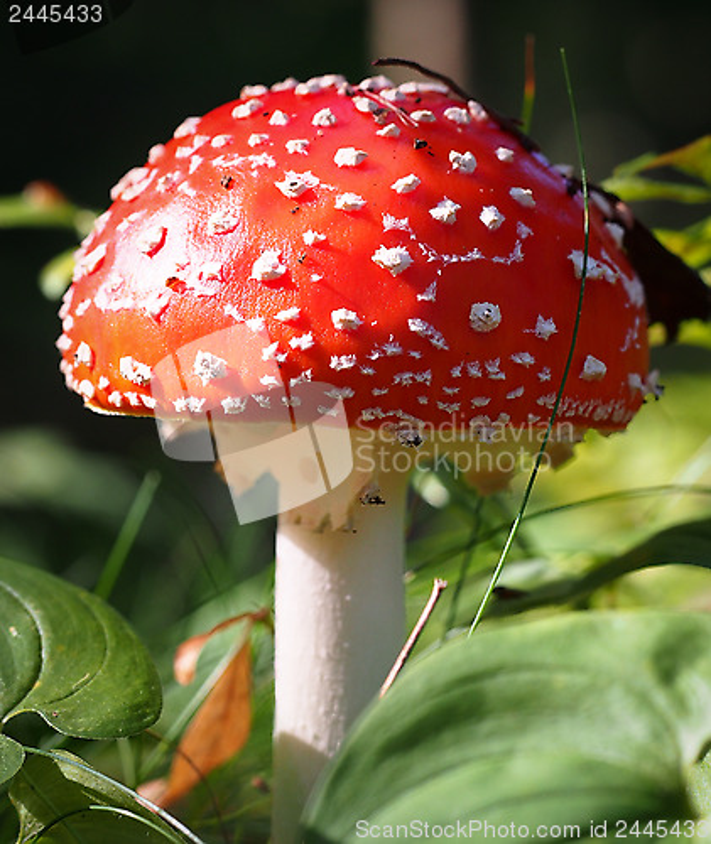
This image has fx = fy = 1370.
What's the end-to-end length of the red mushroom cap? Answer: ~0.100 m
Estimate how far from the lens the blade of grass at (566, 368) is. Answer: ~0.241 m
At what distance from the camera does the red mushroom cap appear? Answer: ~0.238 m
